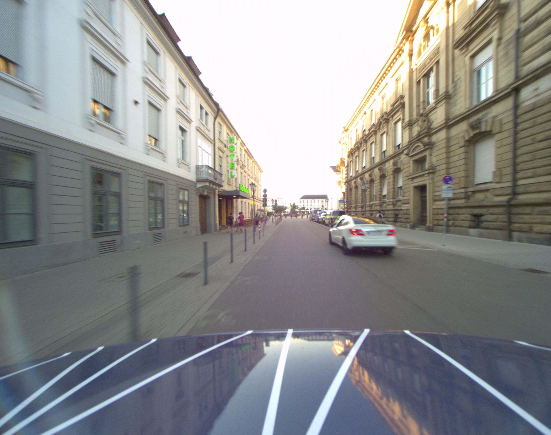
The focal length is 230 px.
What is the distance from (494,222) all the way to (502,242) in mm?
1050

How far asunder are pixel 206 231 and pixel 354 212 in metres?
25.8

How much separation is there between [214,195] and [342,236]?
14.8 m

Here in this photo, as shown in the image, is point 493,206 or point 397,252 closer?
point 397,252

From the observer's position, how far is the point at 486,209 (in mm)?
11531

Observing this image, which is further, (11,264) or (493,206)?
(493,206)

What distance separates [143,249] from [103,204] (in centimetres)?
277

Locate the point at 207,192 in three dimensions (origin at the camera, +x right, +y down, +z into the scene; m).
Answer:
(-5.44, -2.07, 19.01)

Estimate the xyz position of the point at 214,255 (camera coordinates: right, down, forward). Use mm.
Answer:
(-2490, 1569, 9580)

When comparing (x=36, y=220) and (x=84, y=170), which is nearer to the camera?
(x=36, y=220)

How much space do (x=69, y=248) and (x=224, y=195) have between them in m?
14.5

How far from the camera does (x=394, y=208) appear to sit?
74.6 feet

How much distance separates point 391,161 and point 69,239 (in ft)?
83.1

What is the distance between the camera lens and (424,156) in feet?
54.5

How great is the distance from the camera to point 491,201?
11543 millimetres

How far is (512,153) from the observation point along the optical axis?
33.3 ft

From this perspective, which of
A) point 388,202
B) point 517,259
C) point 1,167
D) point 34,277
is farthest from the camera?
point 388,202

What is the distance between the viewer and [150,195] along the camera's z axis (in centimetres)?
1257

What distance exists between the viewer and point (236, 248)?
457 inches

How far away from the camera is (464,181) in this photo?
42.8ft

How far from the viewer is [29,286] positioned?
579cm

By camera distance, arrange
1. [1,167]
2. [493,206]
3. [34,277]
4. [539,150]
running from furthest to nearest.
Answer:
[493,206], [539,150], [34,277], [1,167]

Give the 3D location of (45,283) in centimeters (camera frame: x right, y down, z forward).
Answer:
(-559, 162, 597)
